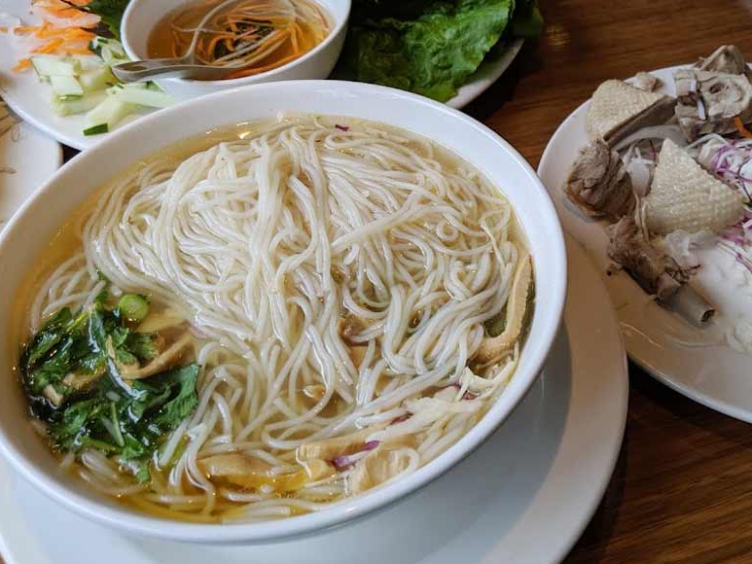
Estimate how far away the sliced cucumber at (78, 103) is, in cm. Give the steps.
Edge pixels: (51, 101), (102, 99)
True size ≈ 2.6 cm
Apparent size = √((102 − 51)² + (101 − 99)²) = 51 px
Focal length ≈ 810 px
Distance from the camera = focal length × true size / apparent size = 810 × 2.6 / 51 = 41.3 cm
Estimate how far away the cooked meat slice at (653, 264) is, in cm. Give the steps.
Edge pixels: (611, 226), (677, 292)
True size ≈ 4.1 cm
Apparent size = √((677 − 611)² + (292 − 226)²) = 93 px
Distance from the camera = focal length × true size / apparent size = 810 × 4.1 / 93 = 35.7 cm
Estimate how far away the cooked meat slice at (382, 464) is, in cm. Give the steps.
Edge pixels: (346, 490), (418, 452)
True size ≈ 2.4 cm
Apparent size = √((418 − 346)² + (490 − 452)²) = 81 px
Distance from the camera = focal length × true size / apparent size = 810 × 2.4 / 81 = 24.0 cm
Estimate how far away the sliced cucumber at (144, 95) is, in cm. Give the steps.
Edge pixels: (108, 90), (172, 100)
True size ≈ 3.3 cm
Apparent size = √((172 − 108)² + (100 − 90)²) = 65 px
Distance from the camera = focal length × true size / apparent size = 810 × 3.3 / 65 = 41.1 cm
